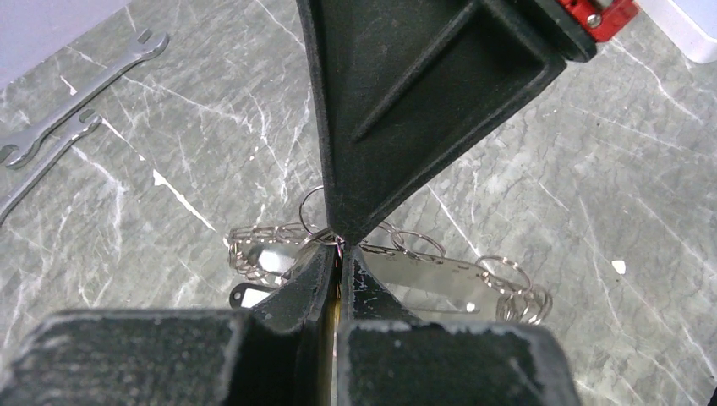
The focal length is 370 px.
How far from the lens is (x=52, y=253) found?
1.052 ft

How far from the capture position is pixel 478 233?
27.5 cm

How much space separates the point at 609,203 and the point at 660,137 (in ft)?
0.259

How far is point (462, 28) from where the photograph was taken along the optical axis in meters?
0.087

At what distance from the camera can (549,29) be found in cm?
7.5

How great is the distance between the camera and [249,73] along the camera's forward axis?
1.287 ft

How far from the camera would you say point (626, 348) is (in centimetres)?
22.7

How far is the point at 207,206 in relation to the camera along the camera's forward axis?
32.0cm

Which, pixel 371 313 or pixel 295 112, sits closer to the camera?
pixel 371 313

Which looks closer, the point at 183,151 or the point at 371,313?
the point at 371,313

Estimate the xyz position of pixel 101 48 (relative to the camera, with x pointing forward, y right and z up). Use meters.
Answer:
(0.451, -0.321, 0.196)

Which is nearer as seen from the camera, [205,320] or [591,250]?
[205,320]

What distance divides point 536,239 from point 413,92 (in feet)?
0.697

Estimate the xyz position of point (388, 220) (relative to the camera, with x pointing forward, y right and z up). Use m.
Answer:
(0.290, 0.024, -0.012)

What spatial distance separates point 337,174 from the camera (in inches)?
4.45

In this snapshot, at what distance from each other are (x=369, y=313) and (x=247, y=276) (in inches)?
9.02

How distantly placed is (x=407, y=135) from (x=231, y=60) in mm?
369
